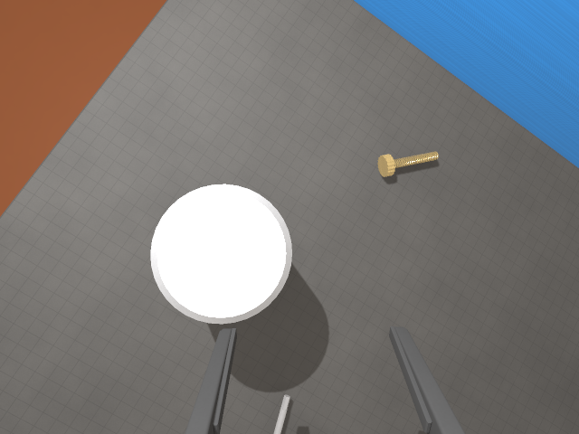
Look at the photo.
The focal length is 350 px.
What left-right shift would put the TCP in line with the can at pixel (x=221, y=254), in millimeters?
Roughly 45 millimeters to the left for the can at pixel (x=221, y=254).
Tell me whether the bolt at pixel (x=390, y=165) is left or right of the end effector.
My answer: right.
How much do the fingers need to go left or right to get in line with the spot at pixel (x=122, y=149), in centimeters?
For the spot at pixel (x=122, y=149): 14.3 centimeters to the left.
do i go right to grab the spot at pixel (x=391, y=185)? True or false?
True
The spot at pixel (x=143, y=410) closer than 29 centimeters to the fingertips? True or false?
True
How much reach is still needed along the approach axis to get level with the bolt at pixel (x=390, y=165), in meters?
0.173 meters from the fingertips.
